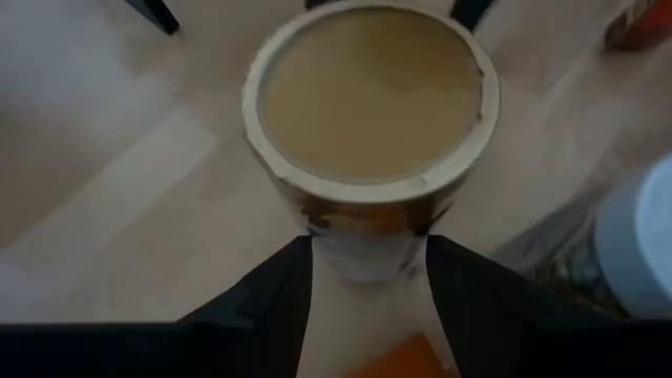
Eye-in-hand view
* **far object the surface at (653,275) vs the surface at (211,106):** the surface at (211,106)
* **depth to the surface at (352,357):** 5.9 inches
* **far object the surface at (515,68) vs the surface at (454,219):** the surface at (515,68)
* **nearer of the surface at (212,78) and the surface at (428,90):** the surface at (428,90)
* **Euclidean distance the surface at (352,357) to the surface at (428,90):** 4.9 inches
